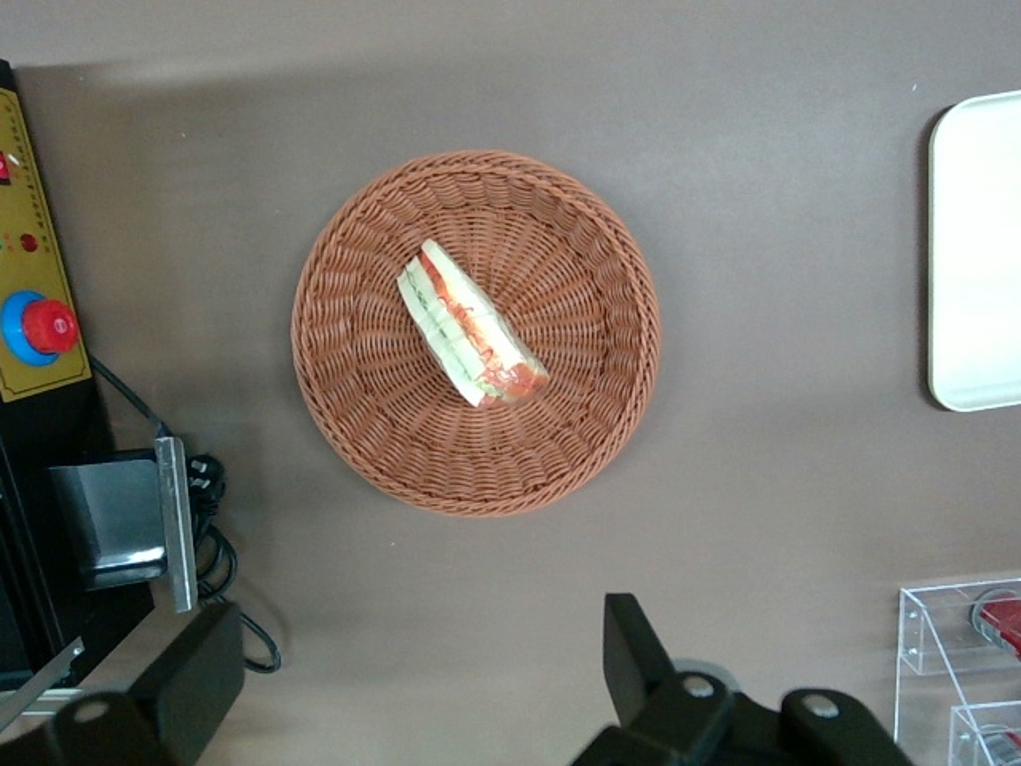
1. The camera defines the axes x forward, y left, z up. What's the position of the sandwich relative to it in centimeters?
(44.1, 3.2, 4.6)
